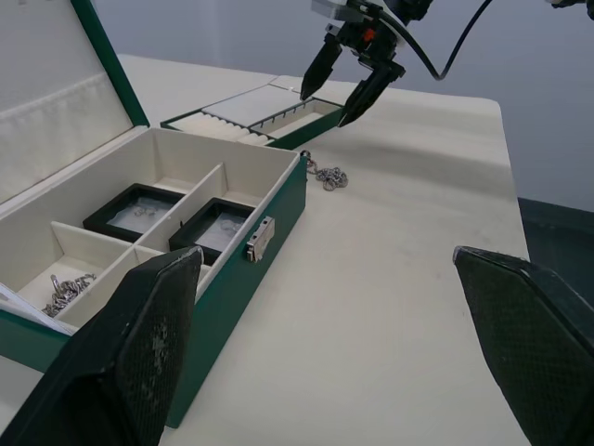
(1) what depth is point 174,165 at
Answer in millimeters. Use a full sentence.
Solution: Along the camera's viewing axis, point 174,165 is 372 mm out.
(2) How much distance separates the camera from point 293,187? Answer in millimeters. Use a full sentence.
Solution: Point 293,187 sits 313 mm from the camera.
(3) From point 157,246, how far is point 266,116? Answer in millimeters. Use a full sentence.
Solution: As the crow flies, point 157,246 to point 266,116 is 327 mm.
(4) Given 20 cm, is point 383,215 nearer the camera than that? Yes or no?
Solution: No.
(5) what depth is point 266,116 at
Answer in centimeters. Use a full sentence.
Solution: The depth of point 266,116 is 54.5 cm.
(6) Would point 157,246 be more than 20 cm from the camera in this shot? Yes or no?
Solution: Yes.
